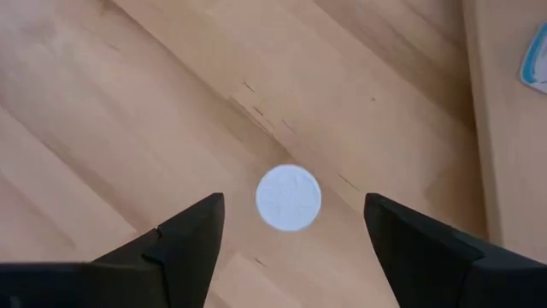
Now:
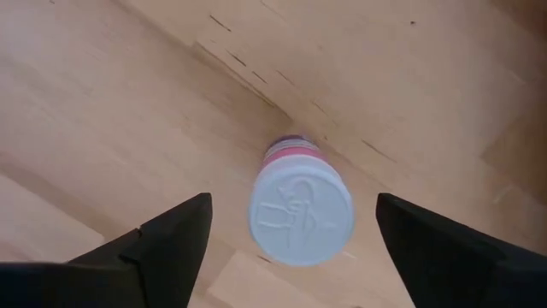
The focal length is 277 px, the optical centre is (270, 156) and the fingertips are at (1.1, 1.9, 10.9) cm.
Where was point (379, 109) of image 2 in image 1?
[350, 153]
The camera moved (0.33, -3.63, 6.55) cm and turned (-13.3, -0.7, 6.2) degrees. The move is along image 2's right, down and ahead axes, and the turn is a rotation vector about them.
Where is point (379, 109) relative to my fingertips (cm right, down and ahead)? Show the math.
In image 1: (350, 153)
Lens distortion: small
Corrected for the turn = (350, 153) rotated by (13.3, 0.7, -6.2) degrees = (352, 78)
Disparity in y = 78 - 109 = -31 px
Pixels from centre = 78 - 156 = -78 px
Depth = (focal length · move down - pixels from centre · move ahead) / disparity = (277 · (-3.63) - (-78) · 6.55) / (-31) = (-1005.51 - (-510.9)) / (-31) = -494.61 / (-31) = 16.0 cm
Right of the camera = (x - centre x) · depth / focal length = (379 - 270) · 16.0 / 277 = 6.3 cm
Down from the camera = (y - centre y) · depth / focal length = (109 - 156) · 16.0 / 277 = -2.7 cm
Offset = (right, down, depth) - fingertips = (6.3, -2.7, 16.0) - (1.1, 1.9, 10.9) = (5.2, -4.6, 5.1) cm
Between the fingers? no
